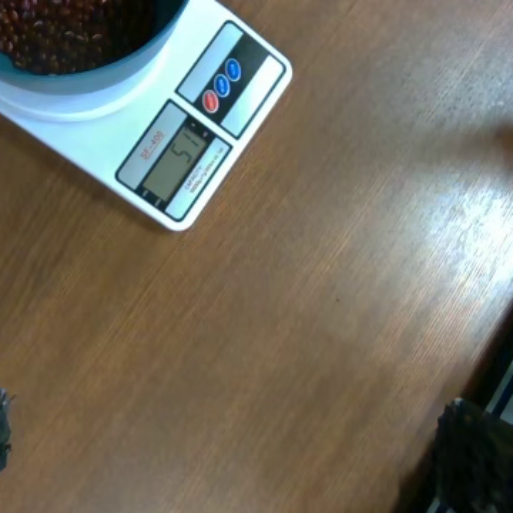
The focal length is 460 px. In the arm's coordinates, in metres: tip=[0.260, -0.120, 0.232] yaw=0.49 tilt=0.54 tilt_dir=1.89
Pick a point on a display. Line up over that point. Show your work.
Display: at (180, 157)
Going straight down, the gripper lands at: (193, 327)
Gap right in the image ≈ -0.012 m
Gap up in the image ≈ 0.120 m
Image right, in the arm's axes = (cos(yaw), sin(yaw)) = (cos(0.49), sin(0.49)) = (0.882, 0.471)
Image up, in the arm's axes = (-sin(yaw), cos(yaw)) = (-0.471, 0.882)
Move = gap right × image right + gap up × image up = -0.012 × (0.882, 0.471) + 0.120 × (-0.471, 0.882) = (-0.067, 0.100) m
Target = tip + move = (0.260, -0.120) + (-0.067, 0.100) = (0.193, -0.020) m
Distance to move = √((-0.067)² + 0.100²) = 0.120 m
Lined up already (within 0.02 m)? 0.120 ≥ 0.02, so no
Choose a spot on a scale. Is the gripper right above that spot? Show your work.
Scale: at (154, 133)
Going straight down, the gripper lands at: (193, 327)
Gap right in the image ≈ -0.030 m
Gap up in the image ≈ 0.135 m
Image right, in the arm's axes = (cos(yaw), sin(yaw)) = (cos(0.49), sin(0.49)) = (0.882, 0.471)
Image up, in the arm's axes = (-sin(yaw), cos(yaw)) = (-0.471, 0.882)
Move = gap right × image right + gap up × image up = -0.030 × (0.882, 0.471) + 0.135 × (-0.471, 0.882) = (-0.090, 0.105) m
Target = tip + move = (0.260, -0.120) + (-0.090, 0.105) = (0.170, -0.015) m
Distance to move = √((-0.090)² + 0.105²) = 0.138 m
Lined up (within 0.02 m)? 0.138 ≥ 0.02, so no
